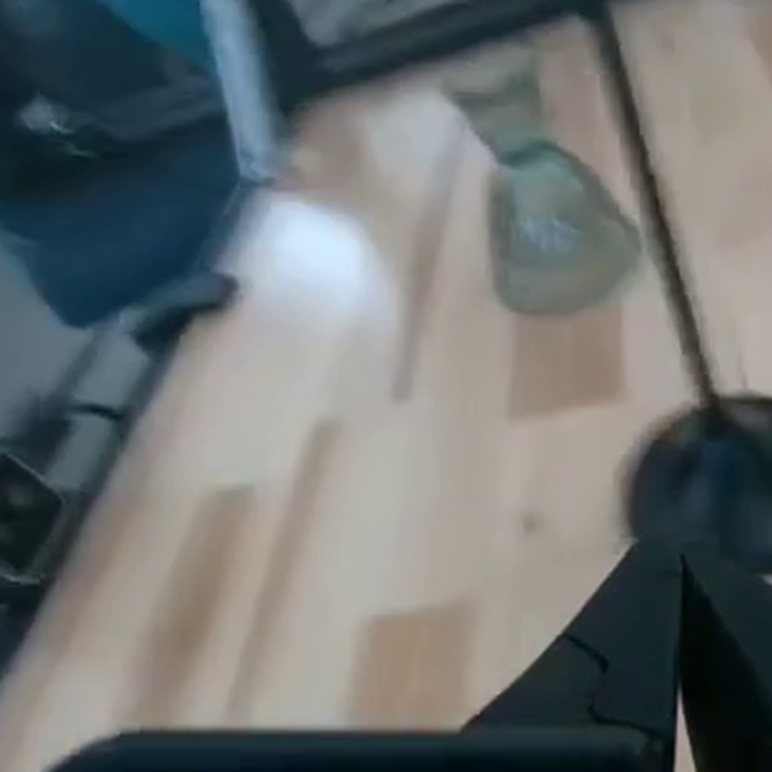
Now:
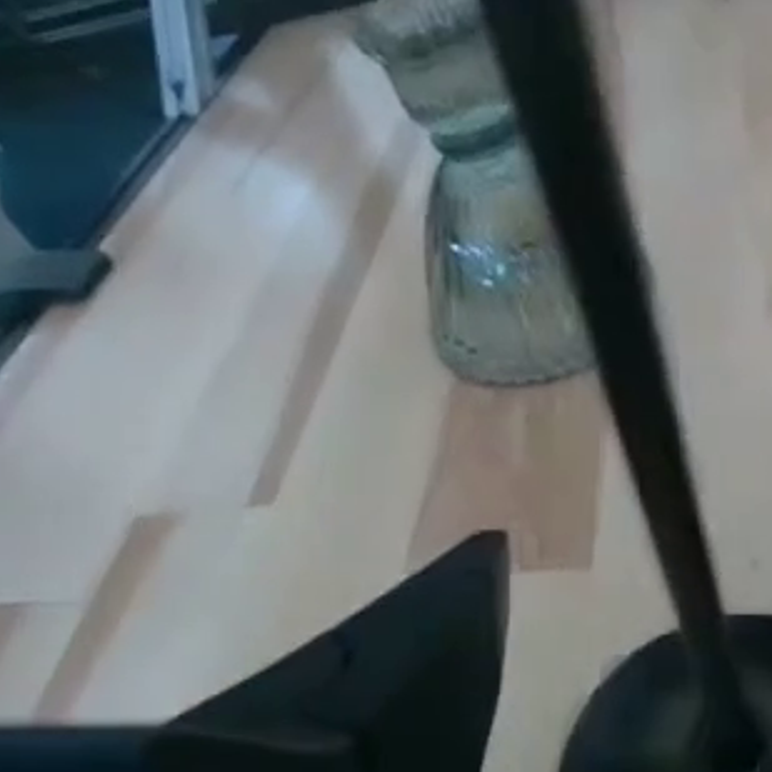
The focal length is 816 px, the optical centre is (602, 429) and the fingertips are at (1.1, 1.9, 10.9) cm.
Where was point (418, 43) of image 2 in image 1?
[491, 93]
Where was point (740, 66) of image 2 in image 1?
[688, 96]
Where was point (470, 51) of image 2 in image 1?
[519, 96]
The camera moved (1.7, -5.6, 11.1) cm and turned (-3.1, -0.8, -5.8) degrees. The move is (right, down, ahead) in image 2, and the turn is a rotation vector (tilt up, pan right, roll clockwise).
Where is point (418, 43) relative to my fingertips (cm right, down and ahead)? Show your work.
In image 1: (491, 93)
Lens distortion: small
Without the rotation = (491, 93) rotated by (3.1, 0.8, 5.8) degrees = (538, 32)
Disparity in x = 538 - 418 = 120 px
Pixels from centre = 538 - 602 = -64 px
Depth = (focal length * move right - pixels from centre * move ahead) / disparity = (816 * 1.7 - (-64) * 11.1) / 120 = (1387.2 - (-710.4)) / 120 = 2097.6 / 120 = 17.5 cm
Right of the camera = (x - centre x) * depth / focal length = (418 - 602) * 17.5 / 816 = -3.9 cm
Down from the camera = (y - centre y) * depth / focal length = (43 - 429) * 17.5 / 816 = -8.3 cm
From the fingertips = (right, down, depth) - fingertips = (-3.9, -8.3, 17.5) - (1.1, 1.9, 10.9) = (-5.0, -10.2, 6.6) cm
Is that point where the fingertips would close? no
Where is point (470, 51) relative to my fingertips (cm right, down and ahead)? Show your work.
In image 1: (519, 96)
Lens distortion: small
Without the rotation = (519, 96) rotated by (3.1, 0.8, 5.8) degrees = (566, 37)
Disparity in x = 566 - 470 = 96 px
Pixels from centre = 566 - 602 = -36 px
Depth = (focal length * move right - pixels from centre * move ahead) / disparity = (816 * 1.7 - (-36) * 11.1) / 96 = (1387.2 - (-399.6)) / 96 = 1786.8 / 96 = 18.6 cm
Right of the camera = (x - centre x) * depth / focal length = (470 - 602) * 18.6 / 816 = -3.0 cm
Down from the camera = (y - centre y) * depth / focal length = (51 - 429) * 18.6 / 816 = -8.6 cm
From the fingertips = (right, down, depth) - fingertips = (-3.0, -8.6, 18.6) - (1.1, 1.9, 10.9) = (-4.1, -10.5, 7.7) cm
Is that point where the fingertips would close? no
